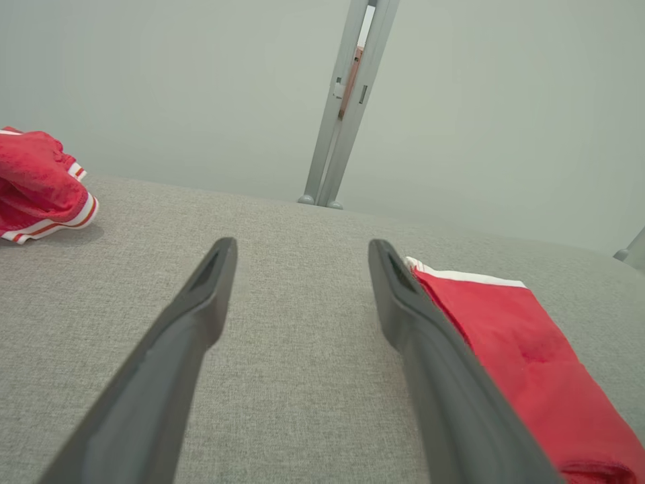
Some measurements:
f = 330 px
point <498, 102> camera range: 0.71 m.
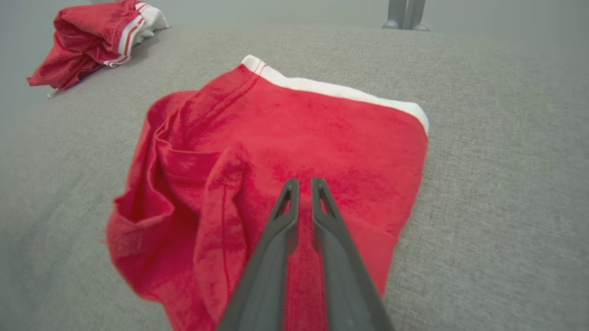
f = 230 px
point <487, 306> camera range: 0.11 m.
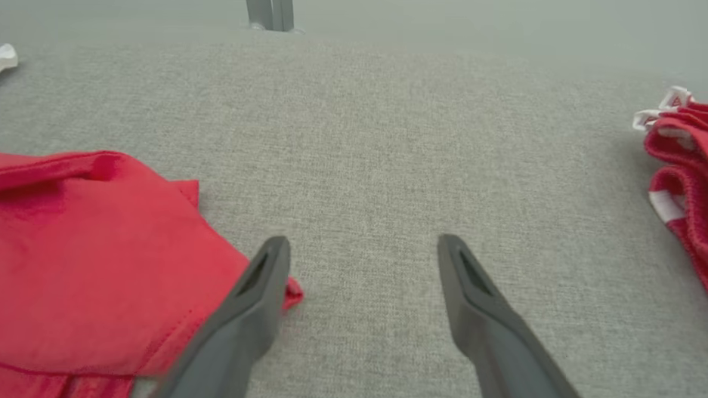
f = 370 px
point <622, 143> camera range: 0.25 m.
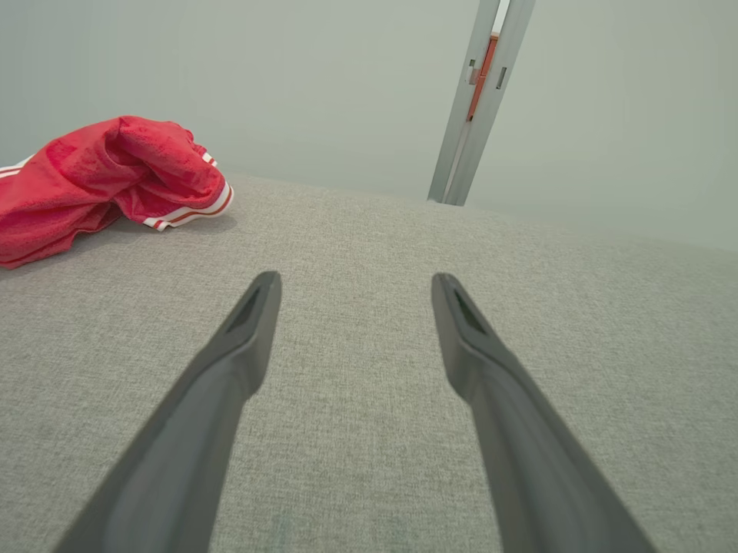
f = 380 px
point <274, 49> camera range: 0.61 m.
